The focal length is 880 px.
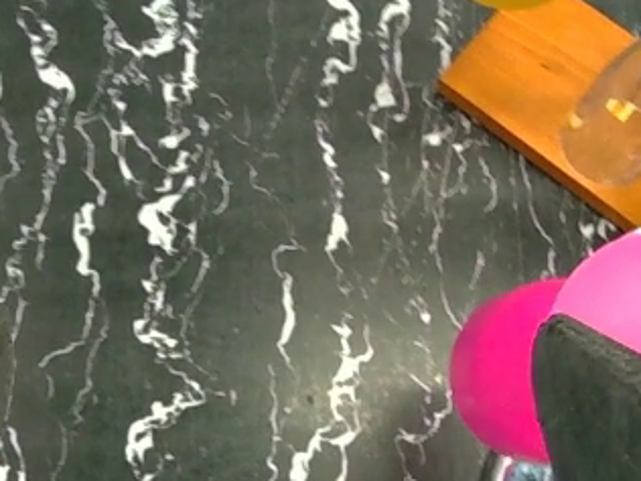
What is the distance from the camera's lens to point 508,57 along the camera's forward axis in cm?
63.5

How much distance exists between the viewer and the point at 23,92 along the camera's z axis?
64.1 cm

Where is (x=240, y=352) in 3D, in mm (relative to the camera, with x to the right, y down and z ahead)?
(-54, 75, 591)

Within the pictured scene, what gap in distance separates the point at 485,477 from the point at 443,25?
32.9cm

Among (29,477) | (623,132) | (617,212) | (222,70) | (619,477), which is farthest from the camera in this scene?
(222,70)

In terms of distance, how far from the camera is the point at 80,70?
0.647 m

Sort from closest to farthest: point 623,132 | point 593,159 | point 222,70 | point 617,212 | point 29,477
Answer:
1. point 623,132
2. point 593,159
3. point 29,477
4. point 617,212
5. point 222,70

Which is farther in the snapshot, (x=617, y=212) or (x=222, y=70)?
(x=222, y=70)

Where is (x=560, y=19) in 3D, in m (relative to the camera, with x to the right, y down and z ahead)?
(0.175, -0.162, 0.646)

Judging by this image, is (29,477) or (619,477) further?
(29,477)

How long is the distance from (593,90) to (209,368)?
0.986 feet

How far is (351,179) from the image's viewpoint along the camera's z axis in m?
0.628

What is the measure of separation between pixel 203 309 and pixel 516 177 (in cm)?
24.0

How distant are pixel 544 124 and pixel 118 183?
30.4 cm

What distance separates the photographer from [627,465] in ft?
0.372

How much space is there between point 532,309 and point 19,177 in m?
0.413

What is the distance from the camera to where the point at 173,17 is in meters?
0.661

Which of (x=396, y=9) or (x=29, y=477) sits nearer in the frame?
(x=29, y=477)

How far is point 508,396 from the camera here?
1.107 ft

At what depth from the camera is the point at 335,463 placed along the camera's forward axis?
1.875 feet

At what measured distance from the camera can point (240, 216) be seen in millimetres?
617

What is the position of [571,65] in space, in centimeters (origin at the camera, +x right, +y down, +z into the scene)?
(17.9, -12.6, 63.5)

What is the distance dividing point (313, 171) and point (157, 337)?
16.0cm
